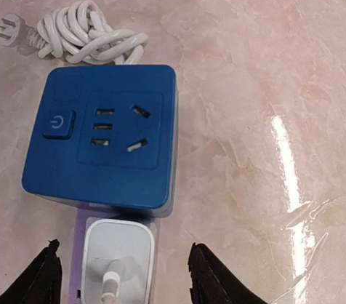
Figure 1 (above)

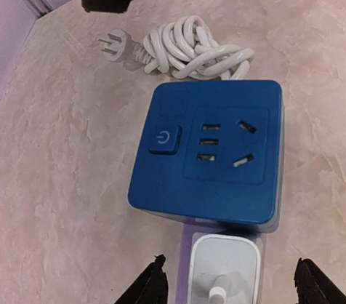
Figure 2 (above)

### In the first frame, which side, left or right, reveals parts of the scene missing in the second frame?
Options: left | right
right

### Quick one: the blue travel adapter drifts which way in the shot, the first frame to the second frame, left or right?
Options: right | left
right

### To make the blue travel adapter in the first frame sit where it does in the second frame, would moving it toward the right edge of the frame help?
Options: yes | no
yes

